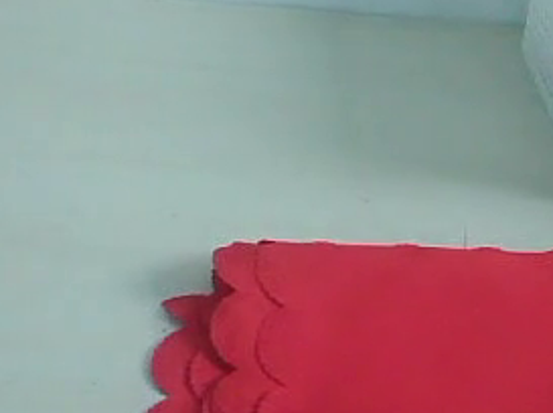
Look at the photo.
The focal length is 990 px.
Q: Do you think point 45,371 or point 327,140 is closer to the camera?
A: point 45,371
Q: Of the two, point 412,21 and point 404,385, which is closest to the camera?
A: point 404,385
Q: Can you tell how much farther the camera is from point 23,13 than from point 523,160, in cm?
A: 9.4
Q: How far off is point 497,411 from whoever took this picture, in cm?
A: 36.1
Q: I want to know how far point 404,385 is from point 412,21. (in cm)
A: 35.9
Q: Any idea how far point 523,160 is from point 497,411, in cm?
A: 20.2
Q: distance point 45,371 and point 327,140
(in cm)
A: 21.7
